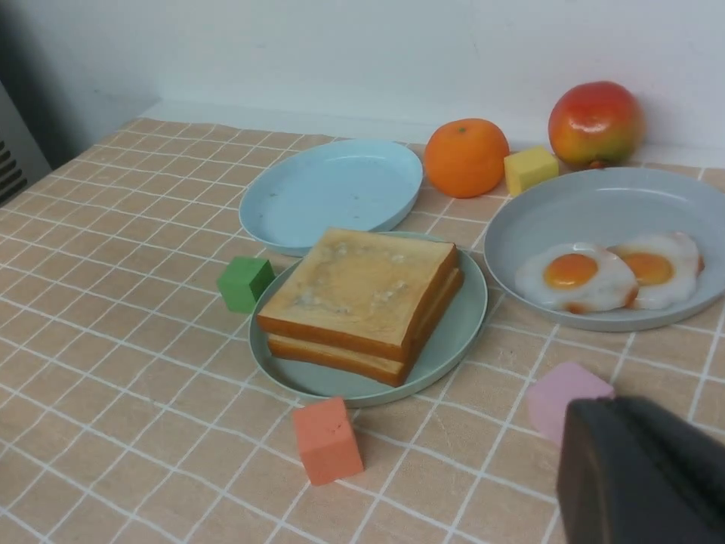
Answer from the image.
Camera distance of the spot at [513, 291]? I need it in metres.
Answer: 0.518 metres
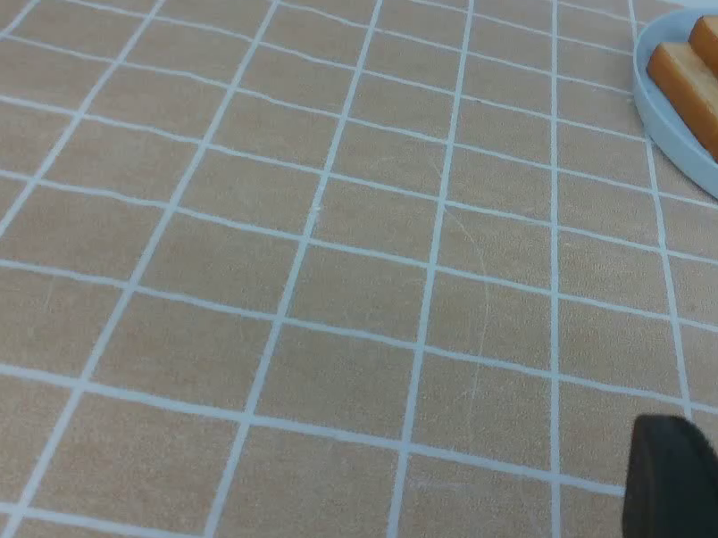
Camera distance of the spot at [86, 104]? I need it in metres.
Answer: 0.330 metres
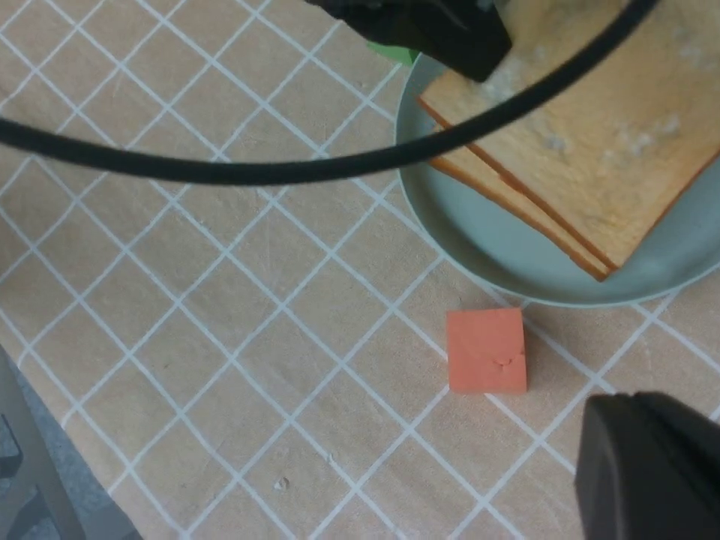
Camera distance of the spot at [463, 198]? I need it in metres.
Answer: 0.360 metres
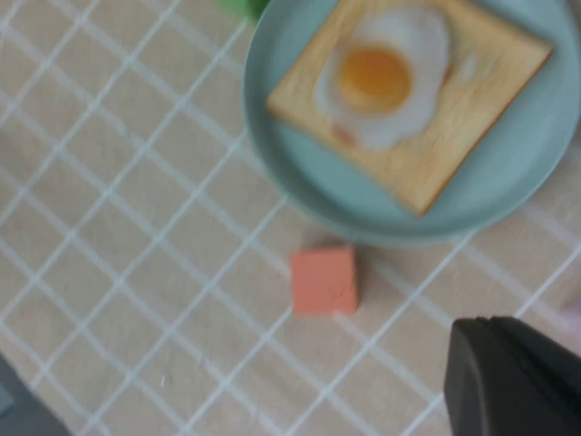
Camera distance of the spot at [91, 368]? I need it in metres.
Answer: 0.355 metres
